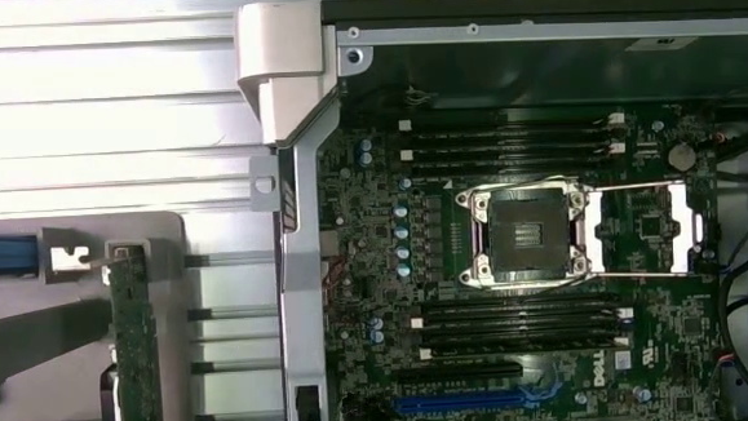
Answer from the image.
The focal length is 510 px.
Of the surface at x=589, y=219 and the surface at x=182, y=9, the surface at x=182, y=9 is lower.
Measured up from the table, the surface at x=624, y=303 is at 1.7 cm.
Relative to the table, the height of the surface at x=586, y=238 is 2.1 cm.
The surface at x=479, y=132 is 1.5 cm above the table.
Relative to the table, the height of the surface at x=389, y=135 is 1.8 cm.
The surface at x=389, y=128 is 1.7 cm above the table.
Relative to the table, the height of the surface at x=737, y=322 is 0.0 cm.
